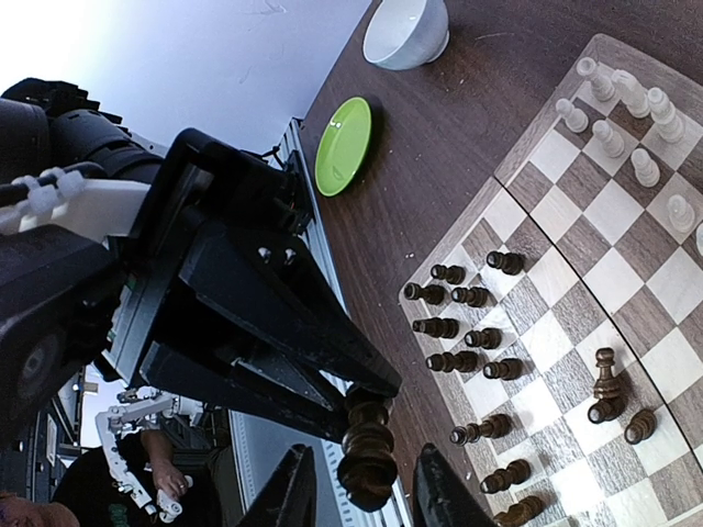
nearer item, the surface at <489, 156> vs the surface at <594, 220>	The surface at <594, 220>.
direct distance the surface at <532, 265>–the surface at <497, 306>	0.040 m.
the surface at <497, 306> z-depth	0.252 m.
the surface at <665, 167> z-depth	0.158 m.
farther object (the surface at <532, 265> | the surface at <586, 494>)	The surface at <532, 265>.
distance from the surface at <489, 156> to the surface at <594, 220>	0.135 m.
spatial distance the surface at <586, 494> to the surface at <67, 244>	0.263 m.
